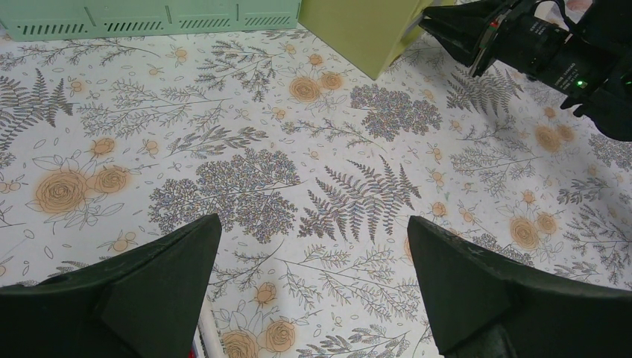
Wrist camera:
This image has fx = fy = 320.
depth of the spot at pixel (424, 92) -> About 453 millimeters.
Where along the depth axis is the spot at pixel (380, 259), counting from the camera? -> About 339 millimeters.
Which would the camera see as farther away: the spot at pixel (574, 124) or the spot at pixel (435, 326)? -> The spot at pixel (574, 124).
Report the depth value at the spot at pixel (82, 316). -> About 63 millimeters.
